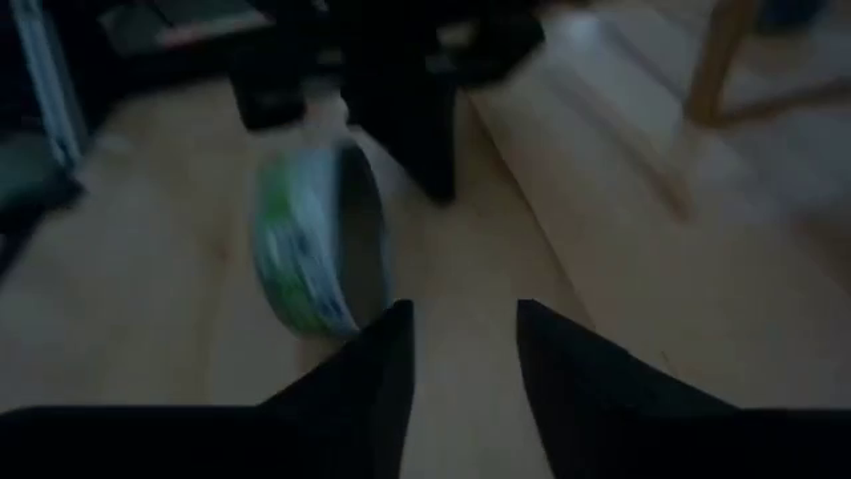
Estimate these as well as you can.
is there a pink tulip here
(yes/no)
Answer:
No
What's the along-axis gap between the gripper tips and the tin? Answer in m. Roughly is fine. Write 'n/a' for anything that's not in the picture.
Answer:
0.05
